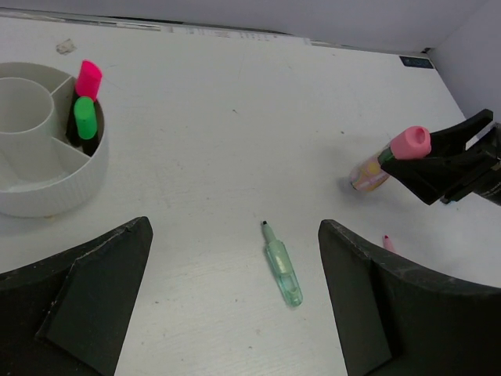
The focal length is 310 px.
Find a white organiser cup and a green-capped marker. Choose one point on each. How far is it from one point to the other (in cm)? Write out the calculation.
White organiser cup: pixel (55, 196), depth ≈ 29.5 cm
Green-capped marker: pixel (84, 117), depth ≈ 27.1 cm
Gap in the image plane ≈ 8.1 cm
Depth gap = 29.5 - 27.1 = 2.4 cm
Total distance = sqrt(gap in the image plane^2 + depth gap^2) = sqrt(8.1^2 + 2.4^2) = 8.4 cm
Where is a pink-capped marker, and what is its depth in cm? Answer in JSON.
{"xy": [89, 78], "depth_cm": 29.5}
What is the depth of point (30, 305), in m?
0.069
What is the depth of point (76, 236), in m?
0.349
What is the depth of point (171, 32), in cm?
53.8
